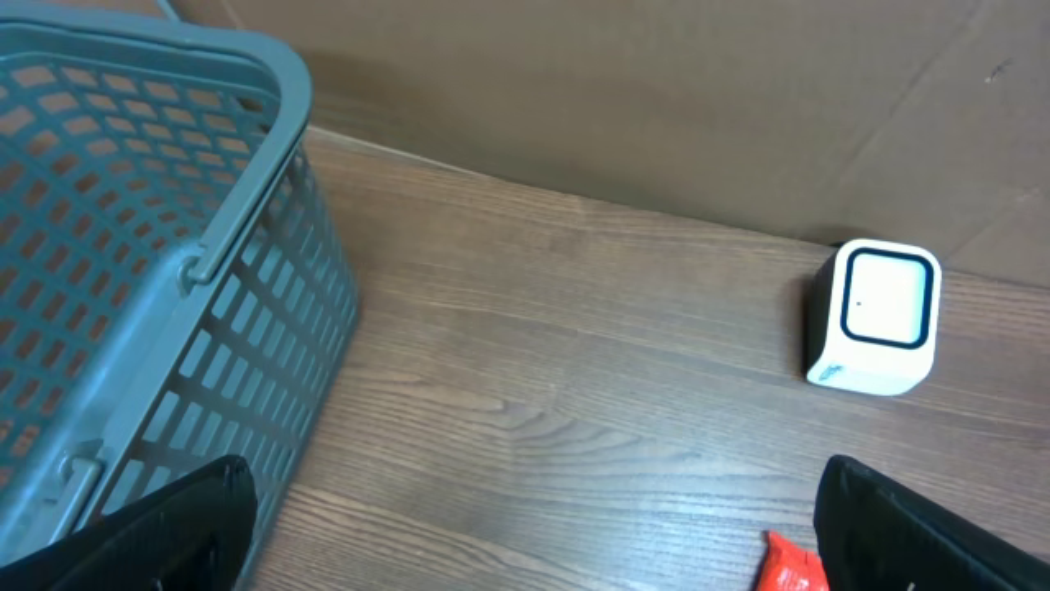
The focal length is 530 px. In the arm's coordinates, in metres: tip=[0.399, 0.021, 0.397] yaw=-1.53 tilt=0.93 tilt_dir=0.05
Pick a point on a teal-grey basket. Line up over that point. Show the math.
Teal-grey basket: pixel (181, 289)
Where the gripper would land: (527, 554)
Error right in the picture: about -0.181 m
Error up in the picture: about 0.115 m
Picture right, in the arm's axes = (cos(yaw), sin(yaw)) = (cos(-1.53), sin(-1.53)) = (0.041, -0.999)
Picture up, in the arm's axes = (-sin(yaw), cos(yaw)) = (0.999, 0.041)
Move = error right * picture right + error up * picture up = -0.181 * (0.041, -0.999) + 0.115 * (0.999, 0.041) = (0.107, 0.186) m
Target = tip + move = (0.399, 0.021) + (0.107, 0.186) = (0.506, 0.207) m
Distance to move = sqrt(0.107^2 + 0.186^2) = 0.215 m
Already lined up (within 0.02 m)? 0.215 >= 0.02, so no
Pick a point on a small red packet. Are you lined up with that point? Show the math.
Small red packet: pixel (789, 557)
Where the gripper would land: (527, 554)
Error right in the picture: about 0.219 m
Error up in the picture: about -0.003 m
Picture right, in the arm's axes = (cos(yaw), sin(yaw)) = (cos(-1.53), sin(-1.53)) = (0.041, -0.999)
Picture up, in the arm's axes = (-sin(yaw), cos(yaw)) = (0.999, 0.041)
Move = error right * picture right + error up * picture up = 0.219 * (0.041, -0.999) + (-0.003) * (0.999, 0.041) = (0.006, -0.219) m
Target = tip + move = (0.399, 0.021) + (0.006, -0.219) = (0.405, -0.198) m
Distance to move = sqrt(0.006^2 + (-0.219)^2) = 0.219 m
Lined up (within 0.02 m)? 0.219 >= 0.02, so no
